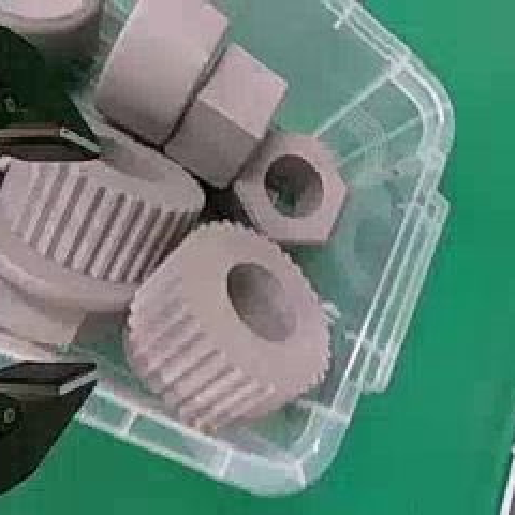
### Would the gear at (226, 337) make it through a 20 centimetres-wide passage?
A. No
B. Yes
B

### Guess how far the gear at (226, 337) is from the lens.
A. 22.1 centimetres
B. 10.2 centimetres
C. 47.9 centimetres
A

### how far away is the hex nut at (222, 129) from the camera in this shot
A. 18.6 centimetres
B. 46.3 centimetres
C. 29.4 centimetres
C

